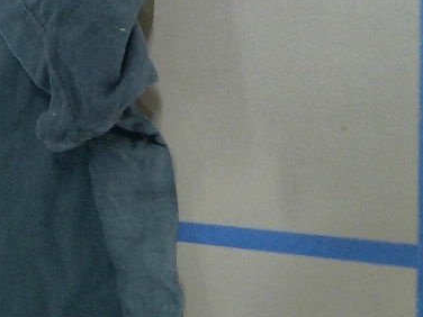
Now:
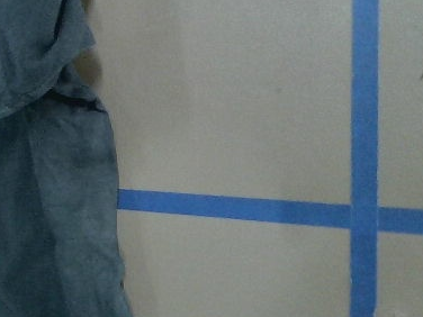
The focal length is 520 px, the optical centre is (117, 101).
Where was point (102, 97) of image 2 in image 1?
[162, 130]
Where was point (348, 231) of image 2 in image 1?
[414, 270]
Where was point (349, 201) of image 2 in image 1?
[416, 241]
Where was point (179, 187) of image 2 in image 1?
[241, 222]
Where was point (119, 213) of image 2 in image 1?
[179, 245]
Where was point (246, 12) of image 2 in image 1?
[310, 51]
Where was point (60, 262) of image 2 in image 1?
[120, 294]
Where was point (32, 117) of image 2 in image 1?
[92, 150]
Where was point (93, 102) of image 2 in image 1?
[154, 136]
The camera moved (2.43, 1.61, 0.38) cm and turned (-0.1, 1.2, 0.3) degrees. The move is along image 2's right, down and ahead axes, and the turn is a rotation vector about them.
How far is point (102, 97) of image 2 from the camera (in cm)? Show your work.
Match in image 1: (162, 130)
Lens distortion: small
Without the rotation = (162, 130) rotated by (0.1, -1.2, -0.3) degrees = (151, 129)
Disparity in x = 151 - 102 = 49 px
Pixels from centre = 151 - 117 = 34 px
Depth = (focal length * move right - pixels from centre * move ahead) / disparity = (520 * 2.43 - 34 * 0.38) / 49 = (1263.6 - 12.92) / 49 = 1250.68 / 49 = 25.5 cm
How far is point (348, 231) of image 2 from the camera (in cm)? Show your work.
Match in image 1: (414, 270)
Lens distortion: small
Without the rotation = (414, 270) rotated by (0.1, -1.2, -0.3) degrees = (400, 266)
Disparity in x = 400 - 348 = 52 px
Pixels from centre = 400 - 117 = 283 px
Depth = (focal length * move right - pixels from centre * move ahead) / disparity = (520 * 2.43 - 283 * 0.38) / 52 = (1263.6 - 107.54) / 52 = 1156.06 / 52 = 22.2 cm
